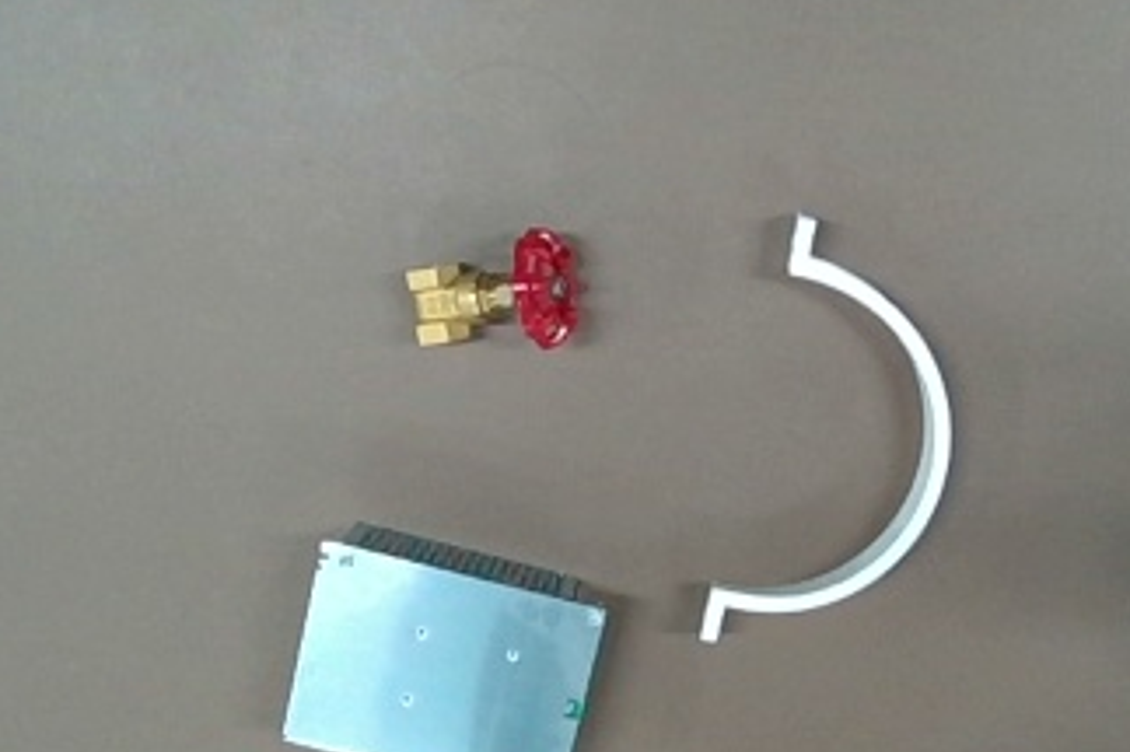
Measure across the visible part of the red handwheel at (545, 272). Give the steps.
Real span ≈ 5.1 cm
Endpoints: (545, 229), (545, 348)
Span in the image = 348 - 229 = 119 px
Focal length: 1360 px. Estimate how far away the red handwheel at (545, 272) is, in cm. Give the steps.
Depth = focal length × real span / span in the image = 1360 × 5.1 / 119 = 58.3 cm
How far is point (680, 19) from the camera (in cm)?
59.6
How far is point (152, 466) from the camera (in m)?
0.630
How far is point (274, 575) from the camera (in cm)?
64.0
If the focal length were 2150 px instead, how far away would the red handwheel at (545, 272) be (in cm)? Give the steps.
Depth = focal length × real span / span in the image = 2150 × 5.1 / 119 = 92.1 cm
